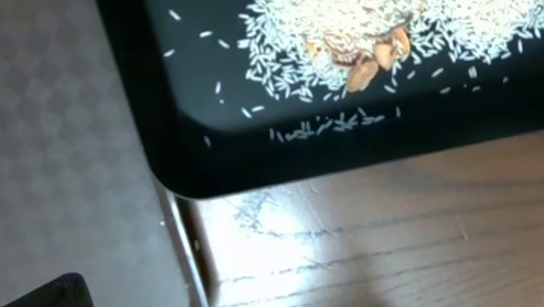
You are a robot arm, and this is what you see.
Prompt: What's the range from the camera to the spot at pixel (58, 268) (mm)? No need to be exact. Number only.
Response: 322

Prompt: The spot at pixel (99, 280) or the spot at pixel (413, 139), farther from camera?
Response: spot at pixel (99, 280)

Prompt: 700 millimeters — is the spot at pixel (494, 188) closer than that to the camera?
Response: Yes

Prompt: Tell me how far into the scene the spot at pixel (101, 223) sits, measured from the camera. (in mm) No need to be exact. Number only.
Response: 310

